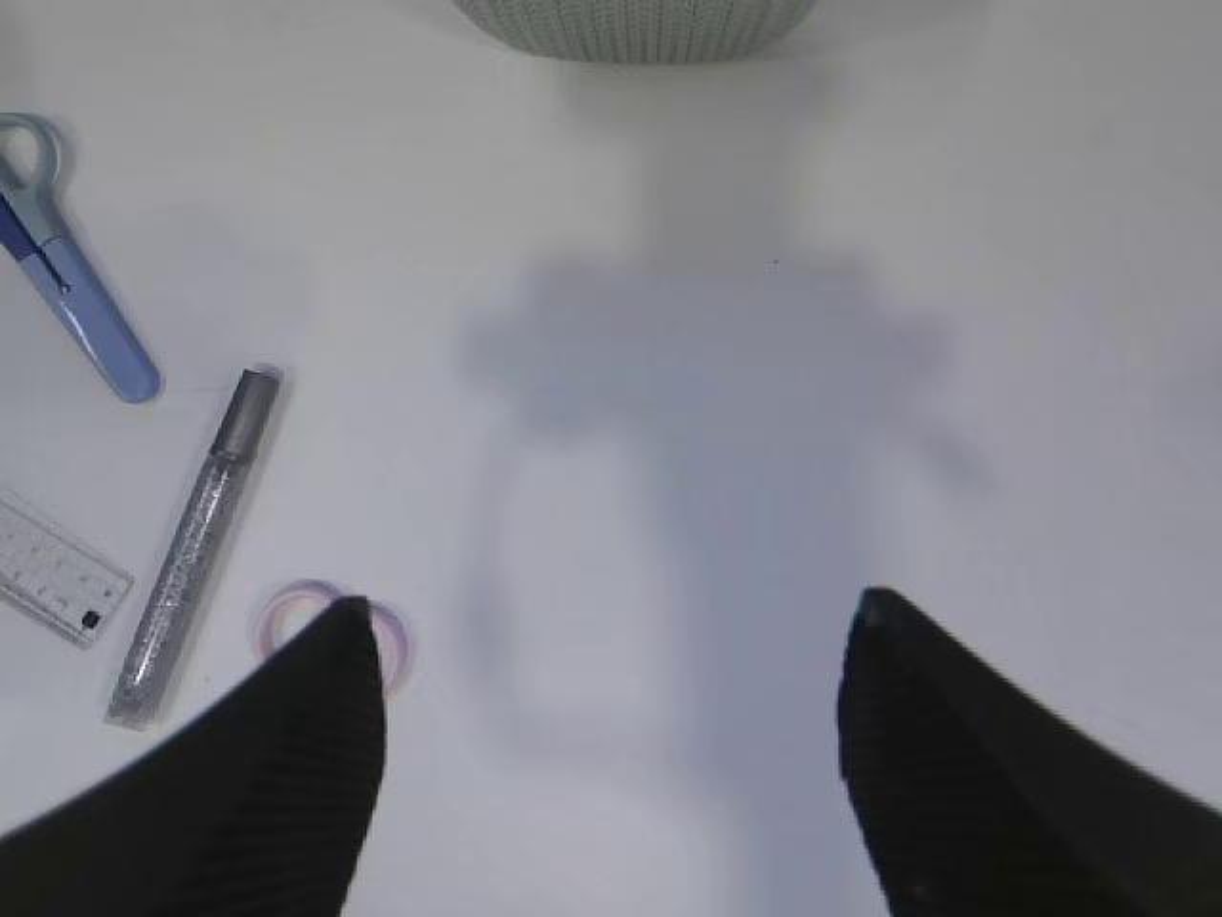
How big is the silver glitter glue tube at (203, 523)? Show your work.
Physical size ≈ 13.1 cm
Endpoints: (126, 726), (263, 370)
Size in the image = √((263 − 126)² + (726 − 370)²) = 381 px
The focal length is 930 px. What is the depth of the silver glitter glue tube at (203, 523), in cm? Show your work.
Distance = focal length × physical size / size in the image = 930 × 13.1 / 381 = 32.0 cm
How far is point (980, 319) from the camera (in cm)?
33.6
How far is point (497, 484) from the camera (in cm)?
33.8
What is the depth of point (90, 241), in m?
0.353
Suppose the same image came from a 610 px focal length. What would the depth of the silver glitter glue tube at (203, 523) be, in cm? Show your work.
Distance = focal length × physical size / size in the image = 610 × 13.1 / 381 = 21.0 cm
